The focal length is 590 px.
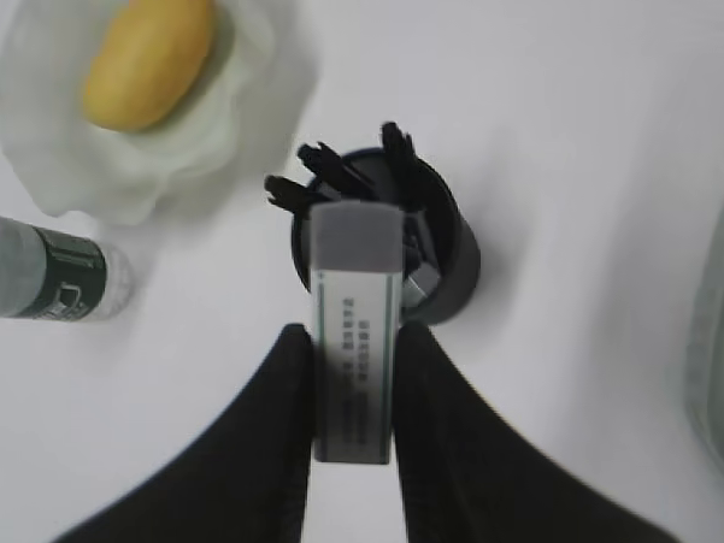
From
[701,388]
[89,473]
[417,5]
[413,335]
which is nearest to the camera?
[413,335]

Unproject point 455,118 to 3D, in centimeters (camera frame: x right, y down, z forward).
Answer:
(5.7, -9.3, 35.6)

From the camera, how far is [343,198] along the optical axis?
0.283 metres

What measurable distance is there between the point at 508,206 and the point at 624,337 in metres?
0.093

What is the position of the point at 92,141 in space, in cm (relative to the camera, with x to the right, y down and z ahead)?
(-20.5, -9.9, 44.9)

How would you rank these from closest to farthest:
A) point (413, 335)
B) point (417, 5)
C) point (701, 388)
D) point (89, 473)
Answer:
1. point (413, 335)
2. point (701, 388)
3. point (417, 5)
4. point (89, 473)

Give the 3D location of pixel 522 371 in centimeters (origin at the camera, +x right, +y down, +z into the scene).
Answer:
(8.7, 5.4, 32.6)

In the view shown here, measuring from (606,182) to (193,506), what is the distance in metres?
0.309

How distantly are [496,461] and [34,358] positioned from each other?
17.96 inches

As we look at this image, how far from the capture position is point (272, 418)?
85 millimetres

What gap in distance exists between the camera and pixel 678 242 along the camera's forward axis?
1.020 feet

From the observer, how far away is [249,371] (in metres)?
0.379

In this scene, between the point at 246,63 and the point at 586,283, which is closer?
the point at 586,283

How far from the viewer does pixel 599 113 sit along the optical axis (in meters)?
0.329

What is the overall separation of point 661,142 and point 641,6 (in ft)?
0.273

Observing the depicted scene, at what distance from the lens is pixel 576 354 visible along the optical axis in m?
0.319

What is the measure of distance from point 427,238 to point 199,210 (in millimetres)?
197

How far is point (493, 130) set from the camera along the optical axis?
1.134 feet

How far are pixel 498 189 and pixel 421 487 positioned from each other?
27.2 centimetres

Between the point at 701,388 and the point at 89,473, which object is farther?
the point at 89,473

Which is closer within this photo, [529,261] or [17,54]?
[529,261]

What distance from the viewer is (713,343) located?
303 millimetres

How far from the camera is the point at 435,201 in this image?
275 millimetres
